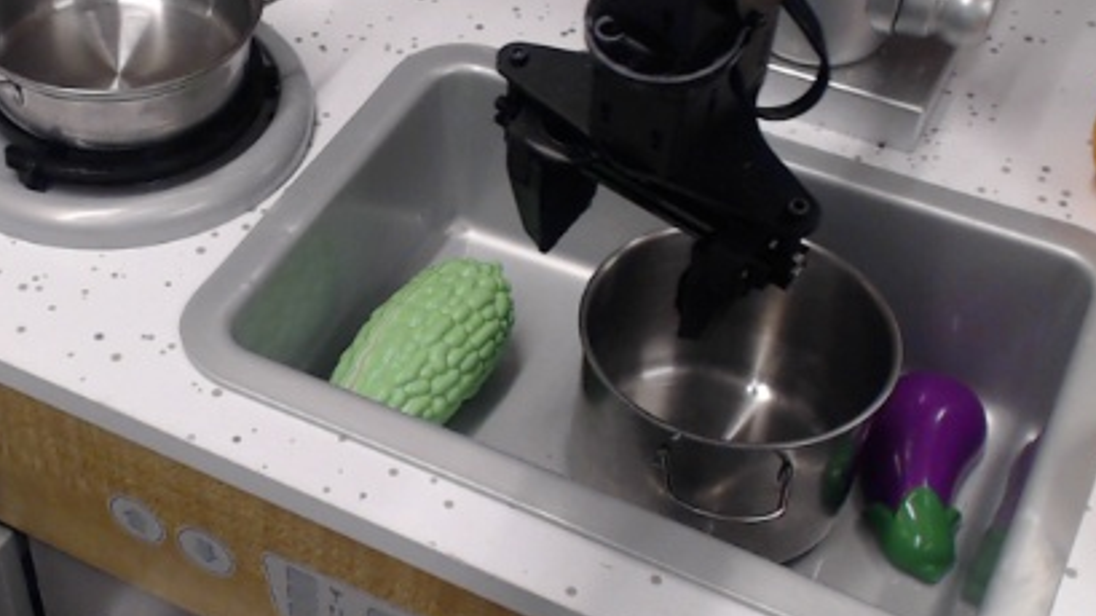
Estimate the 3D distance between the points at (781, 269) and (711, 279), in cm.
1.9
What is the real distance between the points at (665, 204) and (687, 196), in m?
0.006
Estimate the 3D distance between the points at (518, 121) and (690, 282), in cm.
6.8
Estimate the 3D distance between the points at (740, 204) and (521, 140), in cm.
6.9
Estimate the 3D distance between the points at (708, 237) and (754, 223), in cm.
1.3
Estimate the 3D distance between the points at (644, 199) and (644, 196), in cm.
0.1
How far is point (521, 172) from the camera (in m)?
0.48
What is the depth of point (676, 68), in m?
0.40
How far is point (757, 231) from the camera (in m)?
0.44
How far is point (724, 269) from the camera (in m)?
0.45
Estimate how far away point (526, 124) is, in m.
0.47
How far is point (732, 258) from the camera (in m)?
0.44
